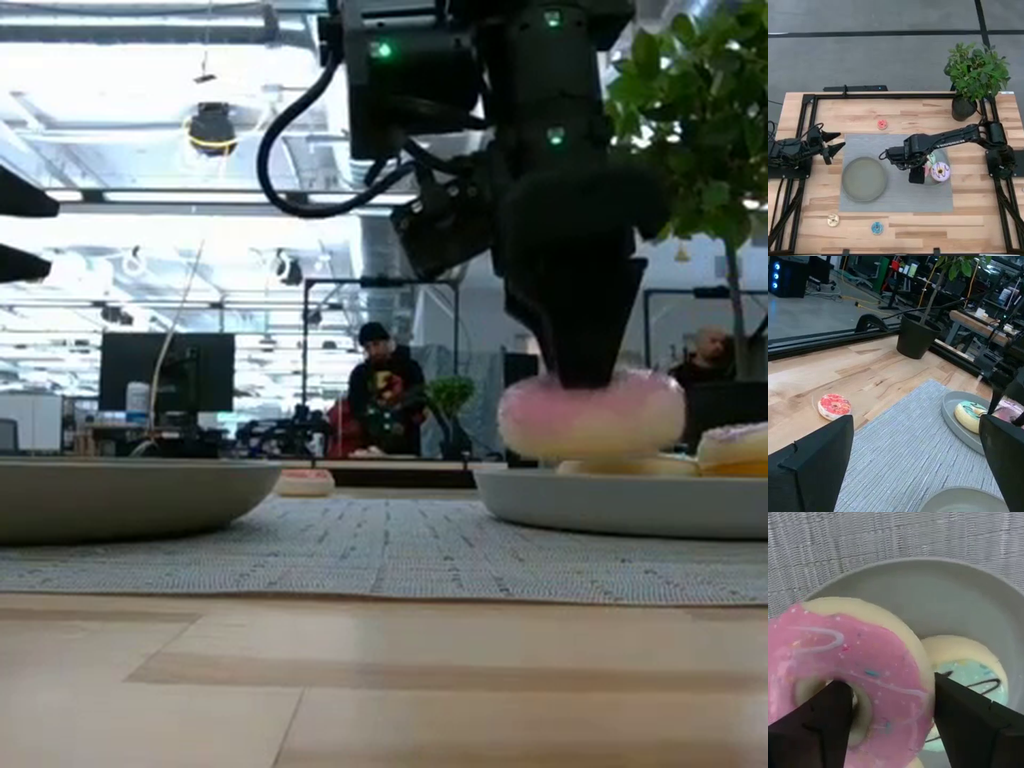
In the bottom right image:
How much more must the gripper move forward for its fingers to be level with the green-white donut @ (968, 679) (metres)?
0.019 metres
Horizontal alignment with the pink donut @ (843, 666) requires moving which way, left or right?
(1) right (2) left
(2) left
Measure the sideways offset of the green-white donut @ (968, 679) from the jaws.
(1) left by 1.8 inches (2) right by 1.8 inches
(2) right by 1.8 inches
